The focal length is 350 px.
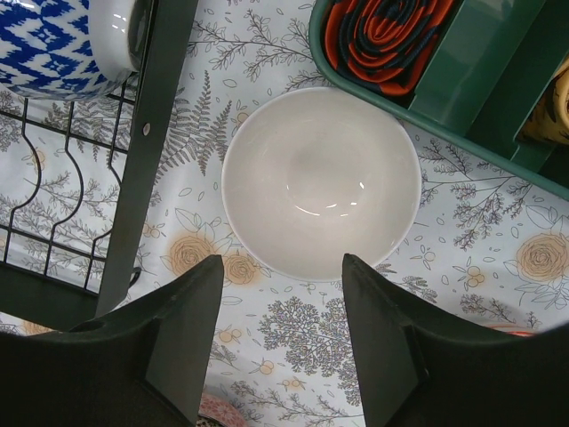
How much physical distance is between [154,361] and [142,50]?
7.38 inches

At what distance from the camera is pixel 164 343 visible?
0.255ft

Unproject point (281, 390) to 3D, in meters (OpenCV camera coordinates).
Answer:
(-0.003, 0.159, 0.319)

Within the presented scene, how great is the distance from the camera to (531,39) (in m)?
0.216

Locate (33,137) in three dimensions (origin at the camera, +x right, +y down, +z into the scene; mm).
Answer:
(-208, -66, 285)

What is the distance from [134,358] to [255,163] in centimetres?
17.9

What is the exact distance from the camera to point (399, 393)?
0.243 ft

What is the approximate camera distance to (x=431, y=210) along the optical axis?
0.266m

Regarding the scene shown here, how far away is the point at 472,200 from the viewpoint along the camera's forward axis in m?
0.260

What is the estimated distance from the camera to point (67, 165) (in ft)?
0.944

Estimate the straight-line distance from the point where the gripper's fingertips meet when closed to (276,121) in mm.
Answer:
106

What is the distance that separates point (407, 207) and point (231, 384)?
0.767 feet

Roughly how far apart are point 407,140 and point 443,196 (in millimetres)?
90

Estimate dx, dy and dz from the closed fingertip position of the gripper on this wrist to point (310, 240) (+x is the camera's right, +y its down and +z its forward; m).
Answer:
(0.020, -0.002, 0.105)

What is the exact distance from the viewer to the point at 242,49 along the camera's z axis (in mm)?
252

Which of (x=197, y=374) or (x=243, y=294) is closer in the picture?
(x=197, y=374)

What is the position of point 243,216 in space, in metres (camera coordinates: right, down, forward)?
(-0.026, 0.000, 0.222)

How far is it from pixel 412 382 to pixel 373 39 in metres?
0.197

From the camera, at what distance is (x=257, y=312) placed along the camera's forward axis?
30.2cm

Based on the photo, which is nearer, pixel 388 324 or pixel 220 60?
pixel 388 324

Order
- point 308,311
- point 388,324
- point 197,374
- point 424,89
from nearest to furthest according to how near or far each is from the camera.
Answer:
point 388,324 → point 197,374 → point 424,89 → point 308,311

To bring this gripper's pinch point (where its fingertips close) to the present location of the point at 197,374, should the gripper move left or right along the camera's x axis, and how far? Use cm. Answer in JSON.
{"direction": "left", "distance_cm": 2.5}

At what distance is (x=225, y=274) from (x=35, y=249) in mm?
175

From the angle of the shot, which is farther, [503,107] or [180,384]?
[503,107]

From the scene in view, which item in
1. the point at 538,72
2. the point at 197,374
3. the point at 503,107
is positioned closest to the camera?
the point at 197,374

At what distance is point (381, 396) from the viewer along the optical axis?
87 mm

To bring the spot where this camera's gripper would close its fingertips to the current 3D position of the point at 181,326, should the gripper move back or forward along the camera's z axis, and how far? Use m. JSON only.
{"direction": "back", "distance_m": 0.059}
